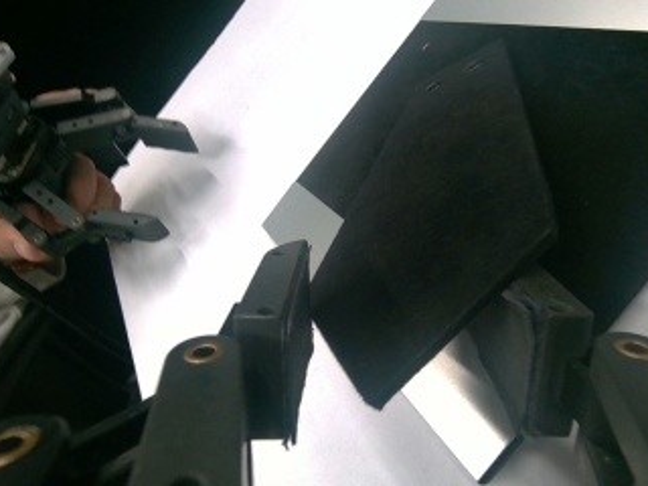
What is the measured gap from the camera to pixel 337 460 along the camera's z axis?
13.6cm

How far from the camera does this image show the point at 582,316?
63 millimetres

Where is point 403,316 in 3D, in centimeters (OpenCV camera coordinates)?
(1.6, 1.4, 8.4)

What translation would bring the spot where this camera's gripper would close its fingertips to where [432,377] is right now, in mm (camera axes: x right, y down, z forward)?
(15, 31, 15)

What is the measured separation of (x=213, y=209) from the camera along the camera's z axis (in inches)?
11.22

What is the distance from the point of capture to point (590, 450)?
0.201ft

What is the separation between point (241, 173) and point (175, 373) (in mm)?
231

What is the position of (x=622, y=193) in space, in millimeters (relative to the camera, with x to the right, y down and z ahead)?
(80, -13, 111)

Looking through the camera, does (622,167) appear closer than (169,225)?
Yes

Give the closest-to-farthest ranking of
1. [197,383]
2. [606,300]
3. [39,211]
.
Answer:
[197,383] < [606,300] < [39,211]

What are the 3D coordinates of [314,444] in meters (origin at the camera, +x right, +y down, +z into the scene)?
(-0.003, 0.067, 0.145)

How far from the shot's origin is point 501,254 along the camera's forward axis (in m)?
0.079

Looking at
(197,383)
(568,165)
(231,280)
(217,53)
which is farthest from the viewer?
(217,53)

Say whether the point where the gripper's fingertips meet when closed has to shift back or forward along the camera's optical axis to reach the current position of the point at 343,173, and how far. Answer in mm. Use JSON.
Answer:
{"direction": "forward", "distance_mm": 93}

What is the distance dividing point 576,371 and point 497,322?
0.061 ft

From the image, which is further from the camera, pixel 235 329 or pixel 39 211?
pixel 39 211

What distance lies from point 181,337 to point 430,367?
0.506 ft

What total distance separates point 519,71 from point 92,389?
46.9cm

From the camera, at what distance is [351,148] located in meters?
0.209

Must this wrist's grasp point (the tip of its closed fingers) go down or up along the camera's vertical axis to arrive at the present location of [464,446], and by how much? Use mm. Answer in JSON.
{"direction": "down", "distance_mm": 44}

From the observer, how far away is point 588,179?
120mm

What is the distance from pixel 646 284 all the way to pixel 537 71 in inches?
3.48

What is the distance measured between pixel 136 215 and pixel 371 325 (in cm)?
22.0

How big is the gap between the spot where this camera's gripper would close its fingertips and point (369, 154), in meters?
0.097

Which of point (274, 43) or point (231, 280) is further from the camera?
point (274, 43)

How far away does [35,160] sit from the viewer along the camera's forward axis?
282 millimetres

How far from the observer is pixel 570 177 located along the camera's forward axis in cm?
12.4
